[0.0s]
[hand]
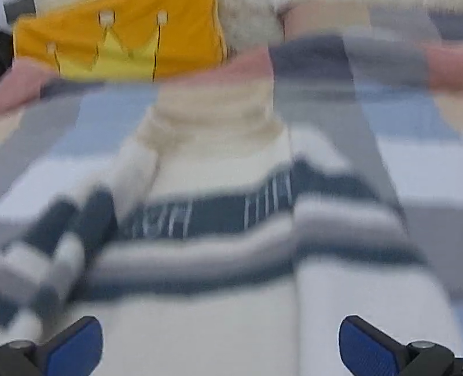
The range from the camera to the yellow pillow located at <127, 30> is 1066 millimetres.
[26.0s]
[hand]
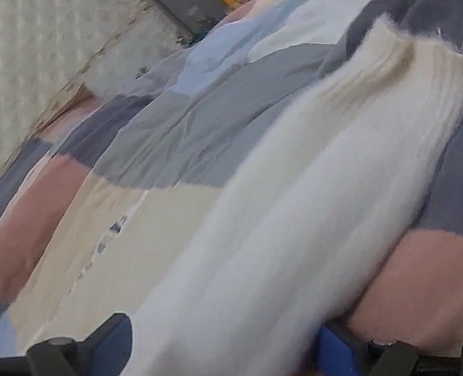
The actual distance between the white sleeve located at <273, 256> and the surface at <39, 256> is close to 508 millimetres.
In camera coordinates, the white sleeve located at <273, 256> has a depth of 152 millimetres.
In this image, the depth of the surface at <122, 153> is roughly 557 millimetres.
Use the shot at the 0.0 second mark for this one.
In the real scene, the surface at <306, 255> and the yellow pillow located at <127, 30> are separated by 936 millimetres, point to point.
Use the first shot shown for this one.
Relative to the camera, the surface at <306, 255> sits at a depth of 332 millimetres.
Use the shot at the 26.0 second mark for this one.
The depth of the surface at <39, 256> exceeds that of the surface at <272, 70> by 211 millimetres.
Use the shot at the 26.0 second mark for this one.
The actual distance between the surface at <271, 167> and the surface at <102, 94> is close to 841 millimetres.
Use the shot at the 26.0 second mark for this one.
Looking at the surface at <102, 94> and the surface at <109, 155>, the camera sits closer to the surface at <109, 155>.
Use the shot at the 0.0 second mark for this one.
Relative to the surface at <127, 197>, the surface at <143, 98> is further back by 380 millimetres.
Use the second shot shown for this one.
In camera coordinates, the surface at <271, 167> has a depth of 190 millimetres.
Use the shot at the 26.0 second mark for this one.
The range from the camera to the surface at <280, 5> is 515 millimetres.
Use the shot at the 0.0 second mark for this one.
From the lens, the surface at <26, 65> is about 1008 millimetres away.
